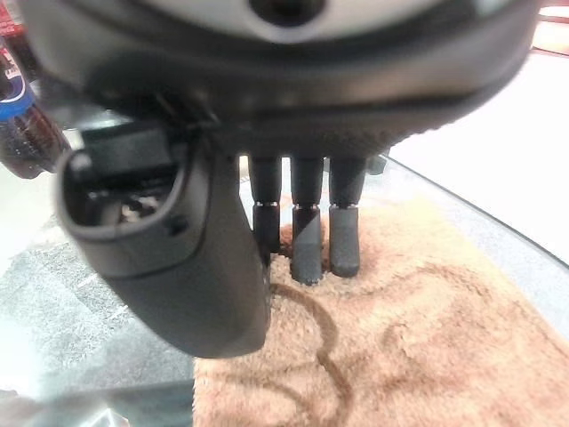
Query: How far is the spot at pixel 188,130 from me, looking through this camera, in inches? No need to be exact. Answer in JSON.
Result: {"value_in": 2}
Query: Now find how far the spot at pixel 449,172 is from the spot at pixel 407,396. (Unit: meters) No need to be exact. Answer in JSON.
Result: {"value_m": 0.26}
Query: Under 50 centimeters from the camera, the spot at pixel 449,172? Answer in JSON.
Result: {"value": true}
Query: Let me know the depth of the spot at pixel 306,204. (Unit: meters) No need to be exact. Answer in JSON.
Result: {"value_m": 0.14}
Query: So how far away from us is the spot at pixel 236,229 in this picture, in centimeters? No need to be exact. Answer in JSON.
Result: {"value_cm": 7}
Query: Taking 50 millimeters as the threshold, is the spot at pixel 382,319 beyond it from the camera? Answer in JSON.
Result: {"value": true}
